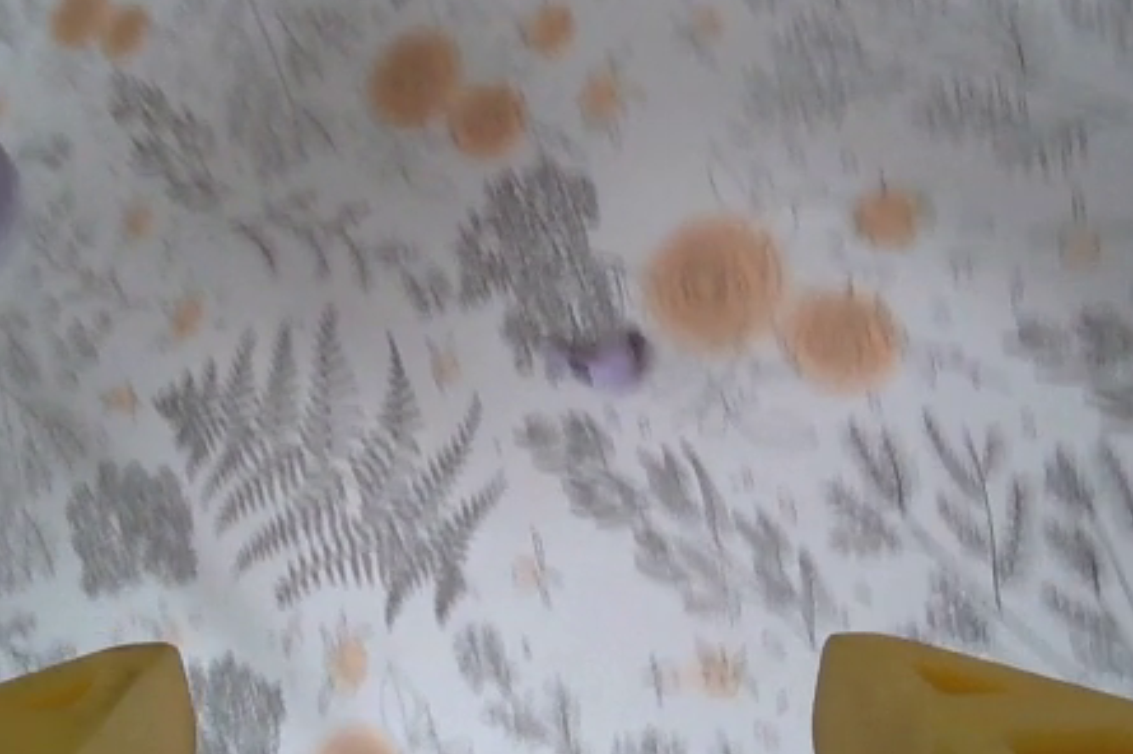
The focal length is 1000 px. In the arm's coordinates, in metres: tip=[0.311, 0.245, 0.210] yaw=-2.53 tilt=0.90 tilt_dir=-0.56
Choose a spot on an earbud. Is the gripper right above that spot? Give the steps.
Earbud: pixel (607, 360)
Going straight down, the gripper lands at: (832, 677)
Offset right in the picture ≈ -0.051 m
Offset up in the picture ≈ 0.091 m
Picture right, in the arm's axes = (cos(yaw), sin(yaw)) = (cos(-2.53), sin(-2.53)) = (-0.819, -0.574)
Picture up, in the arm's axes = (-sin(yaw), cos(yaw)) = (0.574, -0.819)
Move = offset right × picture right + offset up × picture up = -0.051 × (-0.819, -0.574) + 0.091 × (0.574, -0.819) = (0.094, -0.045) m
New position = tip + move = (0.311, 0.245) + (0.094, -0.045) = (0.405, 0.200) m
Distance to move = √(0.094² + (-0.045)²) = 0.104 m
Lined up (within 0.02 m)? 0.104 ≥ 0.02, so no
